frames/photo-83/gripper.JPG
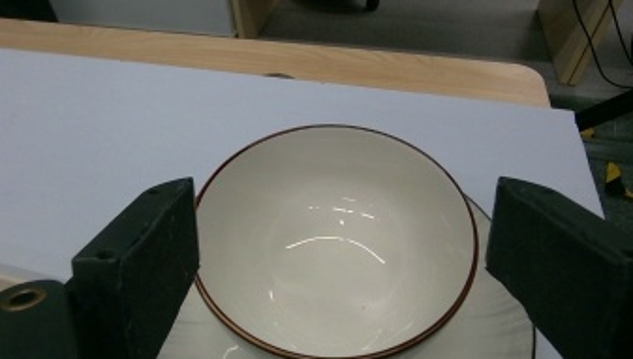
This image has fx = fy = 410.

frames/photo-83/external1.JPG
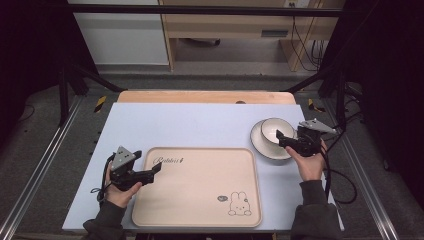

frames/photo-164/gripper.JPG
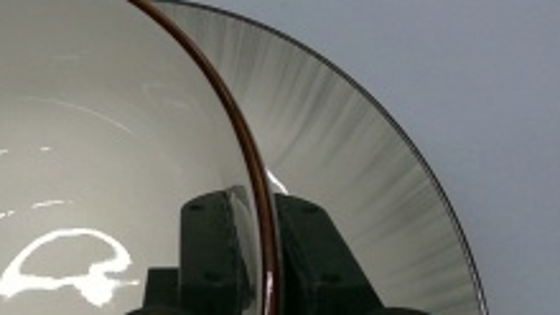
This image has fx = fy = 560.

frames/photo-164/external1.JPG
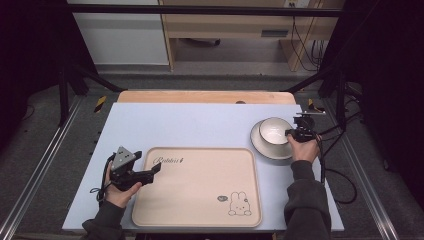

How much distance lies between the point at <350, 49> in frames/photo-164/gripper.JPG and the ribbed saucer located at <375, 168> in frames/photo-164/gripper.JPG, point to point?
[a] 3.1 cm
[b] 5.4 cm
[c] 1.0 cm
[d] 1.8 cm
[b]
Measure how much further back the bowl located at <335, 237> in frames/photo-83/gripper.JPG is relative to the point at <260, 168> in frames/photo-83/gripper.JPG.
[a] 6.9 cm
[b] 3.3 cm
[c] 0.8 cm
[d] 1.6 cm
[b]
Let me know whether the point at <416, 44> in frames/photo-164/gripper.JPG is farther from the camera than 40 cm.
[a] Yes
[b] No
[b]
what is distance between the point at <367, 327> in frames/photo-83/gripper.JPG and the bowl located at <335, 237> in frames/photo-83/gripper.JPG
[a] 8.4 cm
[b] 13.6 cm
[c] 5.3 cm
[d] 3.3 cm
[c]
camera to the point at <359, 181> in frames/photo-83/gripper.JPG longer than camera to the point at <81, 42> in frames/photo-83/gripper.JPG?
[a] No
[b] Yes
[a]
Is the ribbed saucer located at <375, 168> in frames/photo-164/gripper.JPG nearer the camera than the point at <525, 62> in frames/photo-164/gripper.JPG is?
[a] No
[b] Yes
[b]
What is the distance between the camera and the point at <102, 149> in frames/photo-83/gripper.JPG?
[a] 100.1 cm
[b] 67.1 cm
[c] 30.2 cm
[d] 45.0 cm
[c]
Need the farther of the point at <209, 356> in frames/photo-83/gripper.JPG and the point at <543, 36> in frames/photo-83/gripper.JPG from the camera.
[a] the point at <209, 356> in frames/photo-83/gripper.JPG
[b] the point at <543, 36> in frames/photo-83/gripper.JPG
[b]
